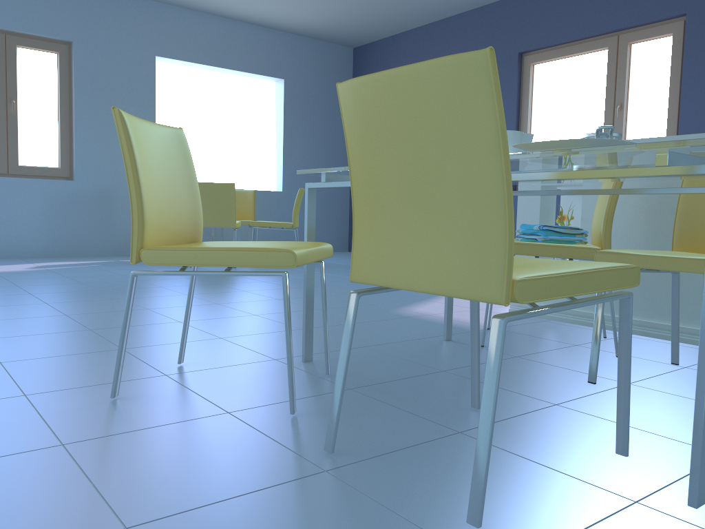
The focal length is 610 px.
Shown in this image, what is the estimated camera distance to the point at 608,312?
261 cm

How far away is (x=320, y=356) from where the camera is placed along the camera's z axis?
78.1 inches

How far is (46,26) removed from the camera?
5425mm

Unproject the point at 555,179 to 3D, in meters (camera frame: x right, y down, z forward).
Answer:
(0.39, -0.16, 1.18)

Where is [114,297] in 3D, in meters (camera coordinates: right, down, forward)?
(-1.25, 0.17, 3.20)

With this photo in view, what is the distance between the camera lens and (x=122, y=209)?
19.5 feet

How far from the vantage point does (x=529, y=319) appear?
9.30 ft

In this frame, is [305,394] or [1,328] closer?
[305,394]

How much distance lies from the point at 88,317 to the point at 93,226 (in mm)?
3526

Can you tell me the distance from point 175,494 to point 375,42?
686 centimetres

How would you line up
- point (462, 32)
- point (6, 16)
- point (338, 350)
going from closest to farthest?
point (338, 350), point (6, 16), point (462, 32)

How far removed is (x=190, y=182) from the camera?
67.8 inches

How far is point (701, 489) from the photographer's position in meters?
0.99

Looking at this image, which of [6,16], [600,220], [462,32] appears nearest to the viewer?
[600,220]

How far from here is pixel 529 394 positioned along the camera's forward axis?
1.61 meters

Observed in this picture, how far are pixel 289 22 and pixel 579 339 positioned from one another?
17.4 ft

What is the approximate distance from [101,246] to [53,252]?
16.8 inches

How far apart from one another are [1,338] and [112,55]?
441 centimetres

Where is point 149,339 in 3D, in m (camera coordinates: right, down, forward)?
(-0.73, 0.27, 2.18)

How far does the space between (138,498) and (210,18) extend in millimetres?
6214

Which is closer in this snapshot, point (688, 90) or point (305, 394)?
point (305, 394)

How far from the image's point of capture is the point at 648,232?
8.08 ft

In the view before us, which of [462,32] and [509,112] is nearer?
[509,112]
